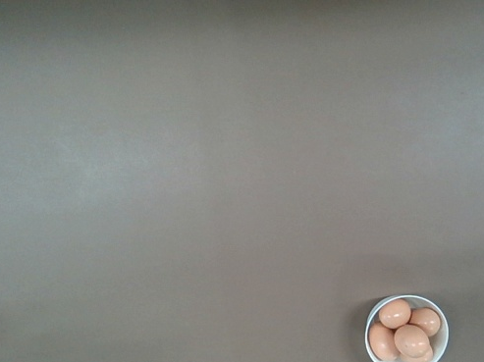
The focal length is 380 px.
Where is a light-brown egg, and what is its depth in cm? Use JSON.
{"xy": [410, 337], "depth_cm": 51.4}
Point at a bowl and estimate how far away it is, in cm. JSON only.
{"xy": [439, 342], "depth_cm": 54.0}
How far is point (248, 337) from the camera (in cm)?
57.8
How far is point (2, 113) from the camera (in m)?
0.534
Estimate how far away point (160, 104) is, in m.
0.537
